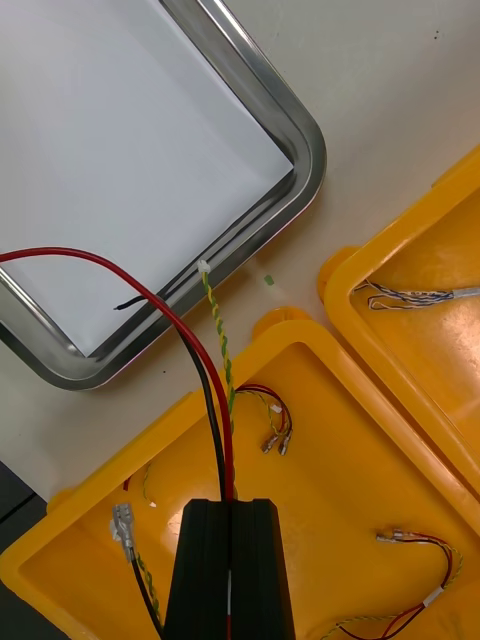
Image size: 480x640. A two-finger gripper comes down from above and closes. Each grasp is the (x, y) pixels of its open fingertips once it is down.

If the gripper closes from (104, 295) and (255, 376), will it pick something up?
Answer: Yes

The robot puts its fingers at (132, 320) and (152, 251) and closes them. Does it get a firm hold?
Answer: Yes

